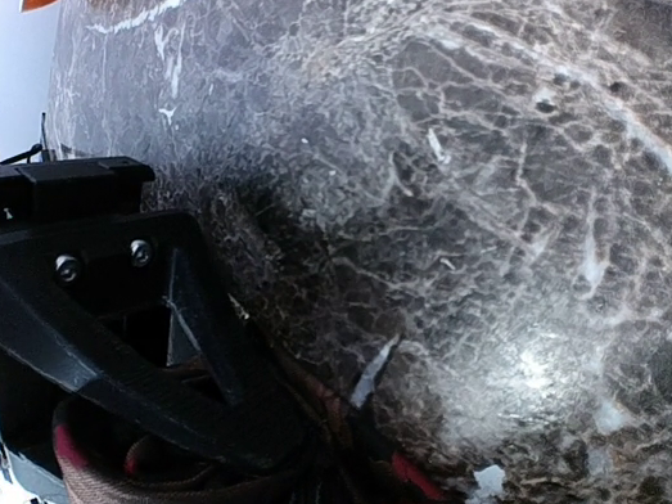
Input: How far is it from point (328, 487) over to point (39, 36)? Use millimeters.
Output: 675 mm
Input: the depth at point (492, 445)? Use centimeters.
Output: 6.6 cm
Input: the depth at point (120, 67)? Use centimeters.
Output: 20.4 cm
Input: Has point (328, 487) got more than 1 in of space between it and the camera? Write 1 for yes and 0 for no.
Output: 1
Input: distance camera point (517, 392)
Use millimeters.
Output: 62 mm
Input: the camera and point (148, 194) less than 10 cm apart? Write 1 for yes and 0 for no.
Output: 0
